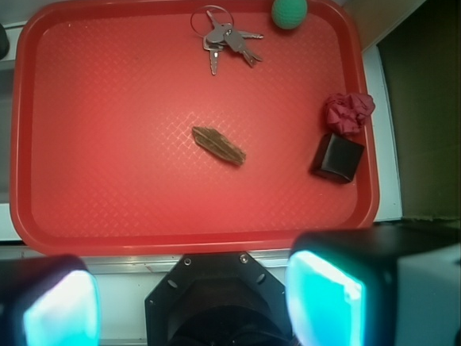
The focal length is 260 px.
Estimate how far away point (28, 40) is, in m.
0.29
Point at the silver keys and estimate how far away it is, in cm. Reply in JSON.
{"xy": [224, 40], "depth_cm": 30.3}
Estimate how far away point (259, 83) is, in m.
0.31
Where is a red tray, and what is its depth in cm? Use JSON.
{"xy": [113, 143], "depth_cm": 29.7}
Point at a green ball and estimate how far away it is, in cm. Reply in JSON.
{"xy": [289, 10], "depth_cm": 29.0}
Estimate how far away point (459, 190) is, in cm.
22.9
